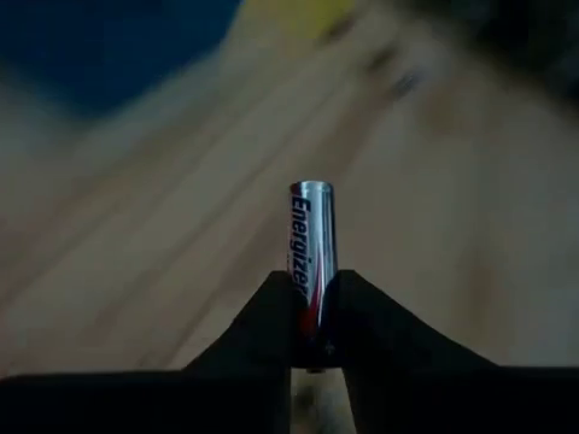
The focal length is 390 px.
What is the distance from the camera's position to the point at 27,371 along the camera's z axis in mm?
147

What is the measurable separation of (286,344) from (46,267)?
6.00 inches

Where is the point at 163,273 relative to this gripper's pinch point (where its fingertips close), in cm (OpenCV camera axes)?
(-7.0, 0.8, 8.3)

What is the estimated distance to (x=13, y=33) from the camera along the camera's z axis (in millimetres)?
217

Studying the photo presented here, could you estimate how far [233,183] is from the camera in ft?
0.807

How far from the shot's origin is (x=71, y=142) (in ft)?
0.714

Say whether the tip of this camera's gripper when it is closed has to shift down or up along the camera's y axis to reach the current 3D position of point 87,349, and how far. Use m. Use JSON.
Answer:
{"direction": "down", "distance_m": 0.035}

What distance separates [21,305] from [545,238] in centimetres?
39.0

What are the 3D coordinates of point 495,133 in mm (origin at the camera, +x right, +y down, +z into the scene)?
(228, -93, 437)

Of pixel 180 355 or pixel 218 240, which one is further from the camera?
pixel 218 240

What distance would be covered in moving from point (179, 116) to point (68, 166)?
83mm

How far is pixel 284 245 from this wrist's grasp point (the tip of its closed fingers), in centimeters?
12.3

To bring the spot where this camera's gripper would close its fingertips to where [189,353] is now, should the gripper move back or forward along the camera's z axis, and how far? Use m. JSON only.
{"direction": "forward", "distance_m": 0.065}

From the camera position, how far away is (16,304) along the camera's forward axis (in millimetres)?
159

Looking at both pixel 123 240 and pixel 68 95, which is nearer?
pixel 123 240

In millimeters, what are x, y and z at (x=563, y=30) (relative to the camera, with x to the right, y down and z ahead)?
(370, -251, 533)

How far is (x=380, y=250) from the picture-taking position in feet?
0.852

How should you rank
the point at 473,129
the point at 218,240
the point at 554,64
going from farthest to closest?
the point at 554,64 > the point at 473,129 > the point at 218,240

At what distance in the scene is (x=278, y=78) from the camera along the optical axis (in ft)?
1.115

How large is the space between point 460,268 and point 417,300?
0.056 meters

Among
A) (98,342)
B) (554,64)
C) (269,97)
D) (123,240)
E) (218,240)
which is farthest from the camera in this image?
(554,64)

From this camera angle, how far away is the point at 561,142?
49.4 centimetres

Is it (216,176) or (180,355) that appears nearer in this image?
(180,355)

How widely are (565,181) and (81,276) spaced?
47.8 centimetres

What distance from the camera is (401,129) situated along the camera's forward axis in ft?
1.204

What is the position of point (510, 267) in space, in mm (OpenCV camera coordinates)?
(171, 39, 304)

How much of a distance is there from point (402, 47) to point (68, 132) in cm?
40.7
